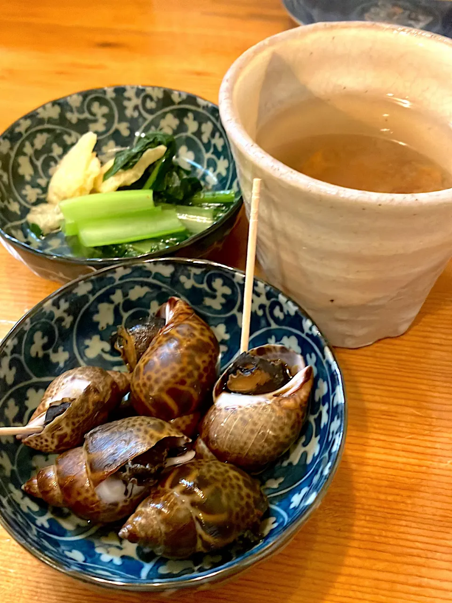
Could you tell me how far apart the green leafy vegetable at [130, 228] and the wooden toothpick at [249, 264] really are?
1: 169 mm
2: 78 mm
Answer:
2
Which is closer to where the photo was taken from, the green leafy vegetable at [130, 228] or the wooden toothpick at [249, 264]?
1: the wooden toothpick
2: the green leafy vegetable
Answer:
1
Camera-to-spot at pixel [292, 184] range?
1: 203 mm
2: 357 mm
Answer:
1
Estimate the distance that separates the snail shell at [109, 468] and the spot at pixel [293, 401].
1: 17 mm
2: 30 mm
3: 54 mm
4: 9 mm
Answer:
3
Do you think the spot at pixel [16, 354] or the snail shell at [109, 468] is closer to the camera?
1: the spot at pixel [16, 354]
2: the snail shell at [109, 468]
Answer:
2
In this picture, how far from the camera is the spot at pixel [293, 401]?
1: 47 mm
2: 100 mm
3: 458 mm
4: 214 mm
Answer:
4
